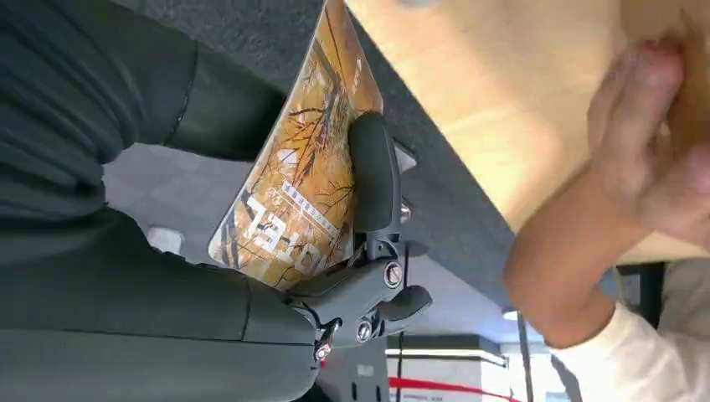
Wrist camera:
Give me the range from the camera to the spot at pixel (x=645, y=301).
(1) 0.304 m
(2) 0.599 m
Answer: 2
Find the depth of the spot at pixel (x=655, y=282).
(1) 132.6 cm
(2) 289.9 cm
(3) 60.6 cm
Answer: 3
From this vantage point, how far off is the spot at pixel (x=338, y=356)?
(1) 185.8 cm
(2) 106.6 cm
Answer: 2
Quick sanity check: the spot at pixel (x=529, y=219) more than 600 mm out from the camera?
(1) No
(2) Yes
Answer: 1
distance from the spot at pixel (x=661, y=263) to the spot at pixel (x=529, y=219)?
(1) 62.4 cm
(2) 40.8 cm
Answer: 2
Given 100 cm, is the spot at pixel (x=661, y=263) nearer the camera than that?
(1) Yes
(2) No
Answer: 1
